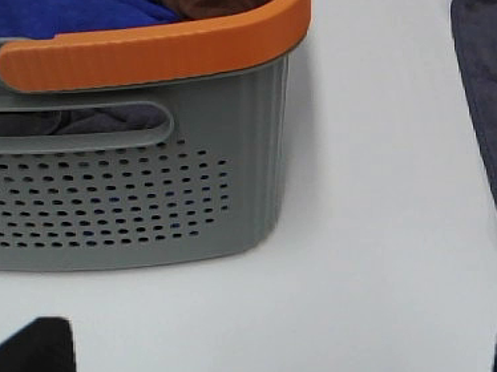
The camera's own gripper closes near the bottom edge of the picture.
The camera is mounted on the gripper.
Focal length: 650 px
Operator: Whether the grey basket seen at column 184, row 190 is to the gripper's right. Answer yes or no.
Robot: no
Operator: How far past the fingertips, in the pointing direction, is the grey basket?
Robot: ~9.7 inches
